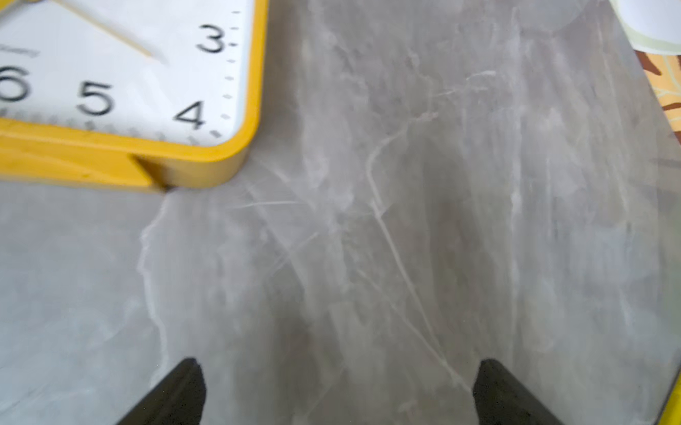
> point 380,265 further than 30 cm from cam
nope
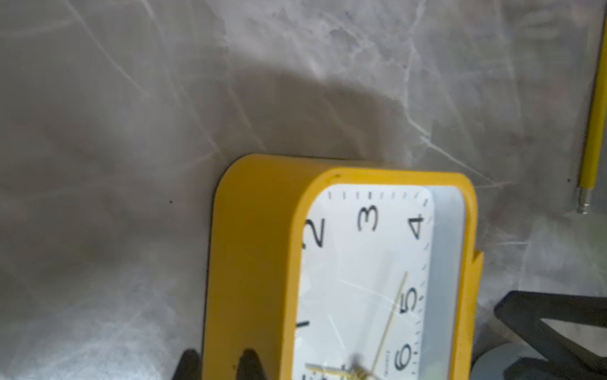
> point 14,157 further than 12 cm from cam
nope
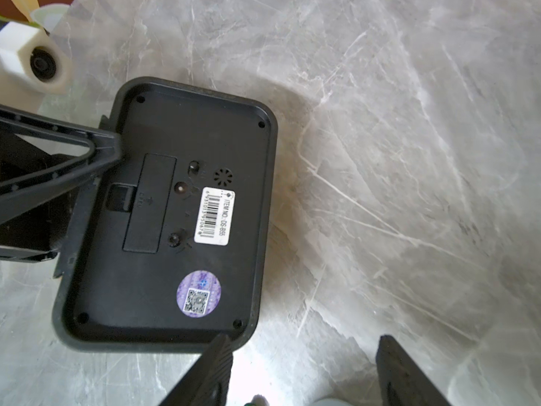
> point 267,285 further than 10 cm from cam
yep
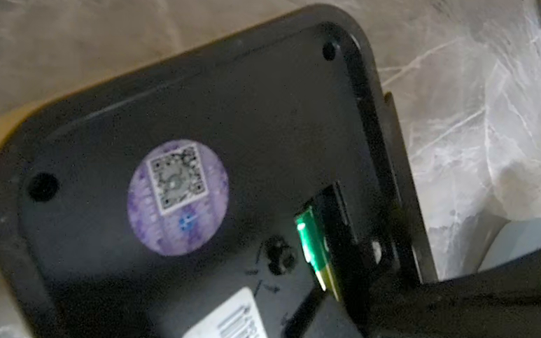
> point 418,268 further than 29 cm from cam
nope
